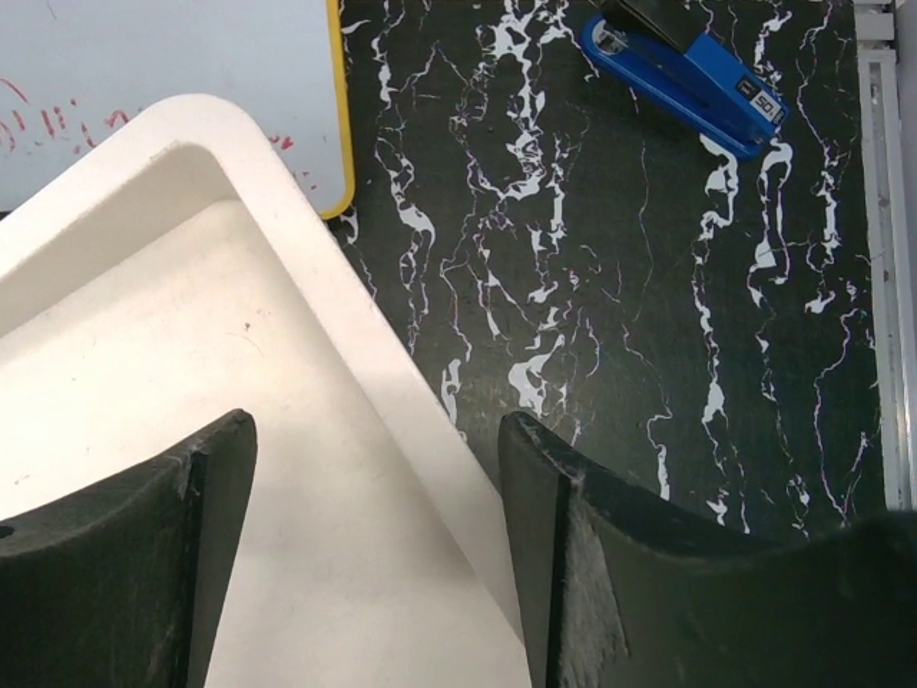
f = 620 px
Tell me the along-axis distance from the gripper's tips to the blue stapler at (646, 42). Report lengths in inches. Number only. 13.5
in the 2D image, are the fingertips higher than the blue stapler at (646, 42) no
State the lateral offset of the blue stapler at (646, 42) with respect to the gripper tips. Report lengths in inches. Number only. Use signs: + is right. 6.9
